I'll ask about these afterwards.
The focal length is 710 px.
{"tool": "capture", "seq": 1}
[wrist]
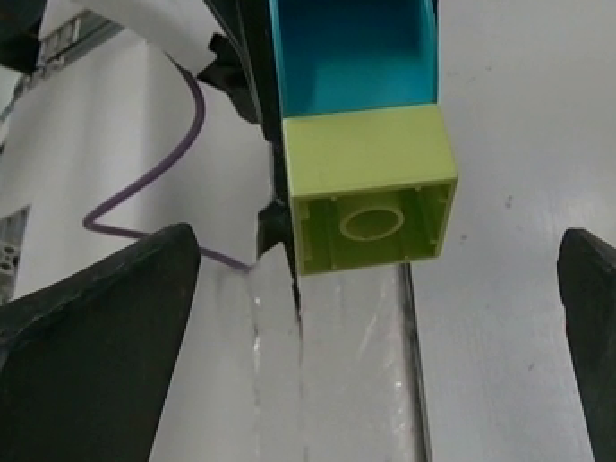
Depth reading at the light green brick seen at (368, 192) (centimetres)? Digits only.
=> 13.1
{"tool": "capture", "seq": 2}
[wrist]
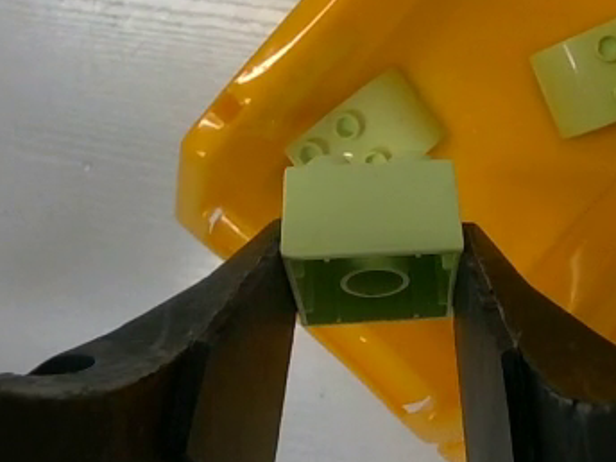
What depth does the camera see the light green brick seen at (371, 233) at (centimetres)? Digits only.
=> 12.3
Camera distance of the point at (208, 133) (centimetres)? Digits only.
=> 19.1
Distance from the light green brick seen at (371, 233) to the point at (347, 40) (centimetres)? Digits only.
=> 9.8
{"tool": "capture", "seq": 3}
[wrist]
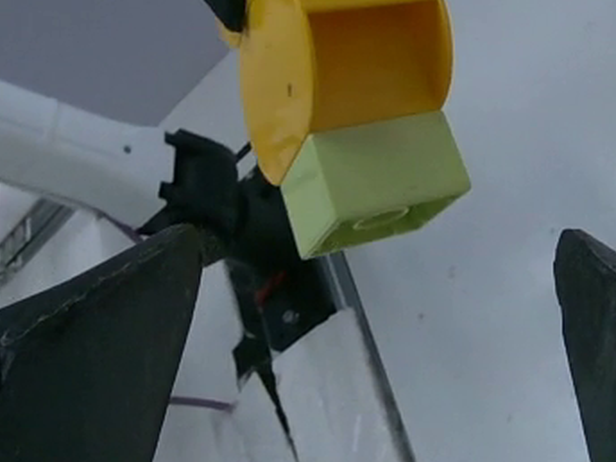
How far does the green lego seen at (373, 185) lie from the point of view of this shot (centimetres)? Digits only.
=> 14.3
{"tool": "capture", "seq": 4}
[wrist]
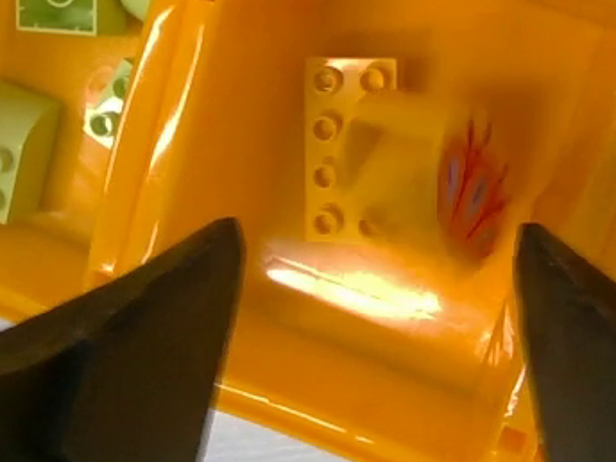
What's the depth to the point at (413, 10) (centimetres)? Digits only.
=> 23.2
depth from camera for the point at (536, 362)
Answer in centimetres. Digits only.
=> 12.9
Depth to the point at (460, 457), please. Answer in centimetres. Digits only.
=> 23.3
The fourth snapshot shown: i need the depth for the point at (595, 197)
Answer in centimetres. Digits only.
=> 16.2
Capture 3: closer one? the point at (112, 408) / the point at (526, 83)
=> point at (112, 408)
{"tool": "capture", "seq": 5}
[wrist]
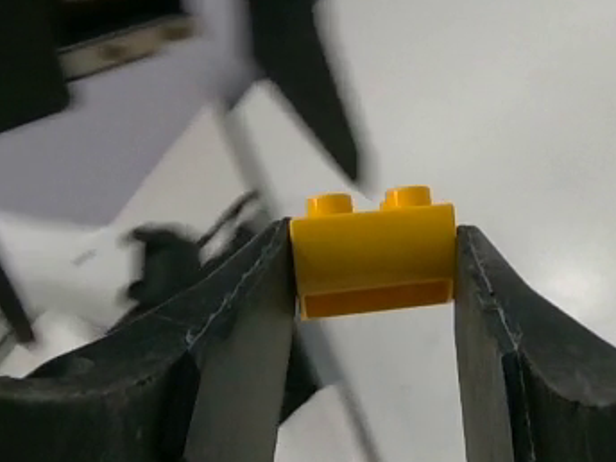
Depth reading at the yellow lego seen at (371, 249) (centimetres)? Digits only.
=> 13.6
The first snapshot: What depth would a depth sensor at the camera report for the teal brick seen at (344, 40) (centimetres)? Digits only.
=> 14.0
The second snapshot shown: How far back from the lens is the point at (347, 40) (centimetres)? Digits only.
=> 20.4
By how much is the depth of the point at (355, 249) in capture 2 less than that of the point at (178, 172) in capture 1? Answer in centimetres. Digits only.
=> 63.2
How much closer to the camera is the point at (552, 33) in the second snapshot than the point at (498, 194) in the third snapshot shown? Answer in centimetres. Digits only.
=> 27.8
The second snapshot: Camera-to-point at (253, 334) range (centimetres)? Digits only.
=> 10.7
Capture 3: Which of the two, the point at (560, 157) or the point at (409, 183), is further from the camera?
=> point at (560, 157)
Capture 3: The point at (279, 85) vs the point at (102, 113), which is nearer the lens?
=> point at (279, 85)
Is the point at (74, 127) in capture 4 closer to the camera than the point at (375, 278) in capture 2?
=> No
